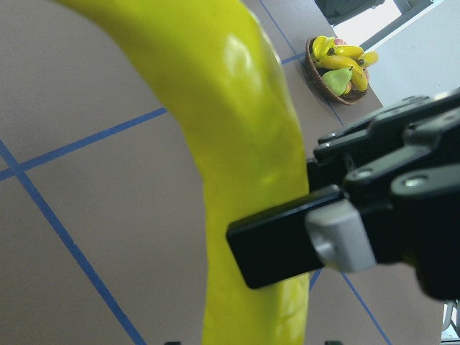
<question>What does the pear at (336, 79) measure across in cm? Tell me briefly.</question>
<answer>Approximately 6.6 cm.</answer>
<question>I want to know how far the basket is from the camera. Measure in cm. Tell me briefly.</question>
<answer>Its depth is about 101.5 cm.</answer>
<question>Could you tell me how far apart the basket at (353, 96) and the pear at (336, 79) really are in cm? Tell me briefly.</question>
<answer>They're about 13.1 cm apart.</answer>
